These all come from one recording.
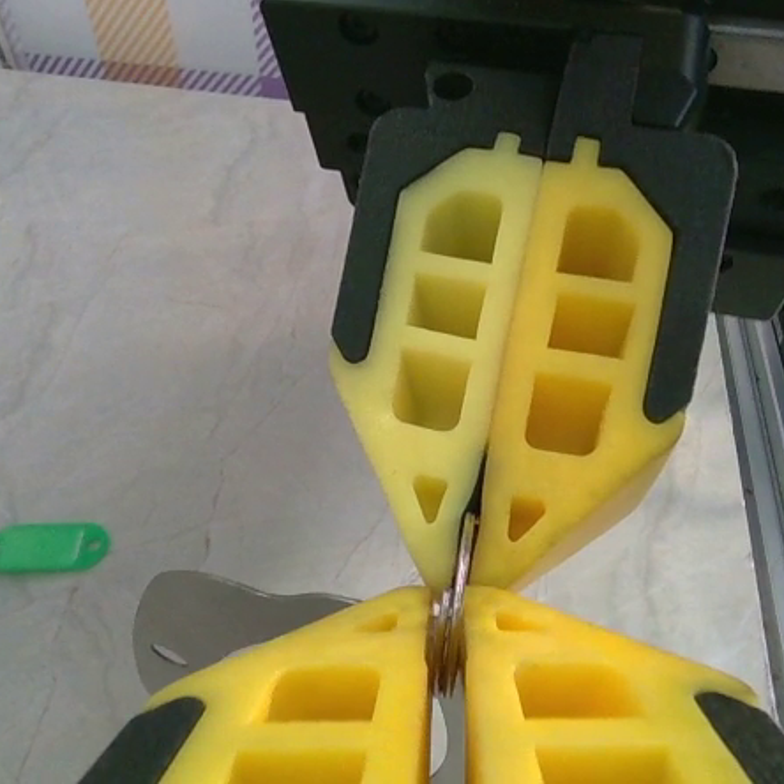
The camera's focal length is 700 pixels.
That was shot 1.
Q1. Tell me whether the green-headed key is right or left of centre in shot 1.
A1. left

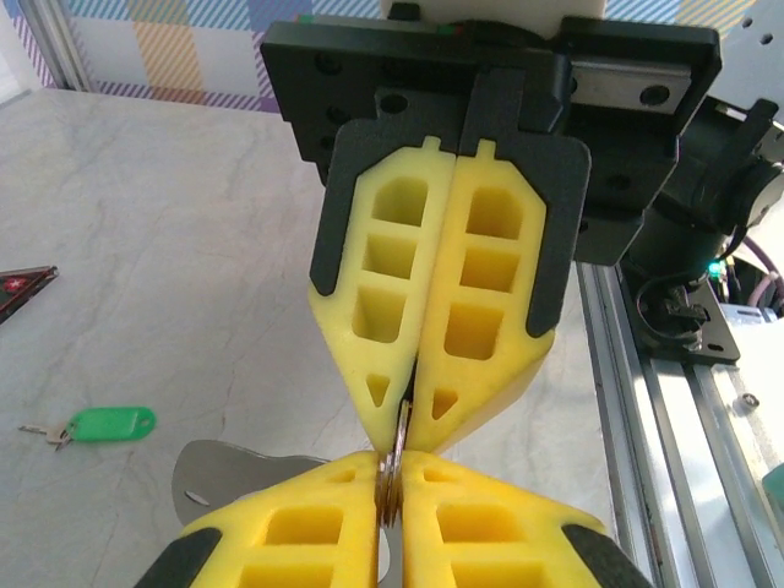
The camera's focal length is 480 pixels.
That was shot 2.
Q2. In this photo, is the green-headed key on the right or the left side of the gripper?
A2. left

